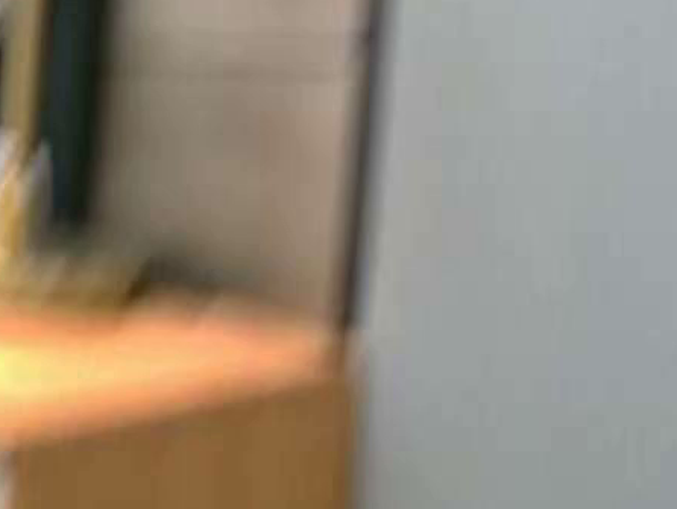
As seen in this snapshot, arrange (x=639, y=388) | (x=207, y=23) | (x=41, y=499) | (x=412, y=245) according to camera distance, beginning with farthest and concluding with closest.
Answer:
1. (x=207, y=23)
2. (x=412, y=245)
3. (x=639, y=388)
4. (x=41, y=499)

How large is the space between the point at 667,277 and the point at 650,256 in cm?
1.4

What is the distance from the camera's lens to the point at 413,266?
1.865 feet

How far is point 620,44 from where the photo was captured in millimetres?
471

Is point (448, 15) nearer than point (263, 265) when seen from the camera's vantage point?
Yes

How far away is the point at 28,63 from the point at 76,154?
196mm

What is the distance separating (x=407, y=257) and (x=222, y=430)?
18.2 centimetres

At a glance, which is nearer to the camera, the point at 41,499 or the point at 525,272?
the point at 41,499

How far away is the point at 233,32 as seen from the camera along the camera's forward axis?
68.7 centimetres

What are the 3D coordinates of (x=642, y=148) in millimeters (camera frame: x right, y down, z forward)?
(188, -50, 465)

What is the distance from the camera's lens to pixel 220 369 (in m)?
0.508

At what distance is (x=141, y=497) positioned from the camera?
1.379 feet

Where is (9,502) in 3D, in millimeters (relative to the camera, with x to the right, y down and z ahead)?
(-159, 89, 349)

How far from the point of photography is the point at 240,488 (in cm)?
49.3

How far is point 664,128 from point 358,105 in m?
0.233

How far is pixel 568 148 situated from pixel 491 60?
0.246 ft

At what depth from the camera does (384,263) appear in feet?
1.919

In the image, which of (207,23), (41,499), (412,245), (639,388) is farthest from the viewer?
(207,23)

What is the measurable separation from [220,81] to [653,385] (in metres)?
0.426

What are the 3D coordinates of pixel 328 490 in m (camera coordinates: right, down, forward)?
(-0.009, 0.138, 0.586)

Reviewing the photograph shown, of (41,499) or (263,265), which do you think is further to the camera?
(263,265)

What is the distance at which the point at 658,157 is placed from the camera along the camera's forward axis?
18.09 inches

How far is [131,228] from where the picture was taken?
2.577ft
